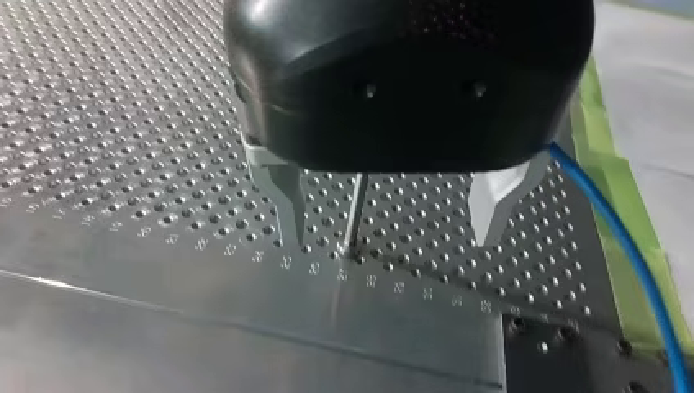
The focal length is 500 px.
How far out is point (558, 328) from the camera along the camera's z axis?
0.326 m

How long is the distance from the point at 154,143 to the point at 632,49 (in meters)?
0.621

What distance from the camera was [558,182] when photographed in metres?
0.444

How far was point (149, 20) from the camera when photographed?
0.545m

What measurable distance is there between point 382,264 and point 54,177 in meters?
0.249

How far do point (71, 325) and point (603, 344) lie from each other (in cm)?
33.2

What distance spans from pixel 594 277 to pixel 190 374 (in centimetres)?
28.9

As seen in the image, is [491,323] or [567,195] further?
[567,195]

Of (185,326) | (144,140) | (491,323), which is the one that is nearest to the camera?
(185,326)

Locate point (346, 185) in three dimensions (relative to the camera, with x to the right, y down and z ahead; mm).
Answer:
(-5, -21, 404)

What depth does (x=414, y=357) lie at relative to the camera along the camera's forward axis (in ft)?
1.000

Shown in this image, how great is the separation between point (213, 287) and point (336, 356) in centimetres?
9.1

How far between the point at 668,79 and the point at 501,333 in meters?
0.504

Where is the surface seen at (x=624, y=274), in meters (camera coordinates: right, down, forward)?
(0.205, 0.047, 0.377)

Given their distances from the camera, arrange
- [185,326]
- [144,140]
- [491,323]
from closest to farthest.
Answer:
1. [185,326]
2. [491,323]
3. [144,140]

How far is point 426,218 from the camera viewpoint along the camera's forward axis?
39.0 centimetres

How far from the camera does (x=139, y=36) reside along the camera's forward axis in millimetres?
520

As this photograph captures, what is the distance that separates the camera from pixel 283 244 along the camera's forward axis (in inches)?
13.87

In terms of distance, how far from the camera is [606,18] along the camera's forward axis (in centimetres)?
73.2

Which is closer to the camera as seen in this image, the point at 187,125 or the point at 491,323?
the point at 491,323

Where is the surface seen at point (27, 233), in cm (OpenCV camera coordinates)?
(-21.6, 1.4, 33.1)

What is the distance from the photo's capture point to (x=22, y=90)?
433 mm

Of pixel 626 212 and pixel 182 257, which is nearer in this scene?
pixel 182 257
